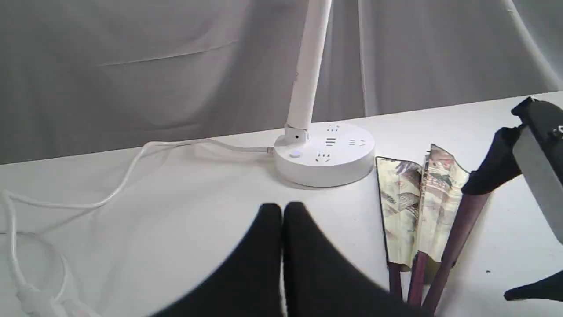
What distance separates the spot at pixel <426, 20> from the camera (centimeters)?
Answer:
The spot at pixel <426, 20> sits about 126.8 centimeters away.
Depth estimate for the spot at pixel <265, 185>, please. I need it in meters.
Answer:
Around 0.539 meters.
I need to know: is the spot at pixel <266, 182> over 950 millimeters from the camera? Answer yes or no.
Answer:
no
